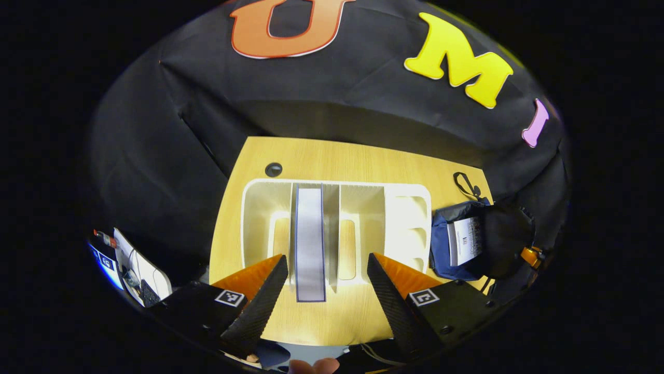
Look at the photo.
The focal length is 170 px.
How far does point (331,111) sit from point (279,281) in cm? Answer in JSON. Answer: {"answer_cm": 45.4}
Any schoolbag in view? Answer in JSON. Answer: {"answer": true}
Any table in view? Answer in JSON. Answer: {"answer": true}
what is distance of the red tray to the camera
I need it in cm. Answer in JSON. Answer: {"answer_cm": null}
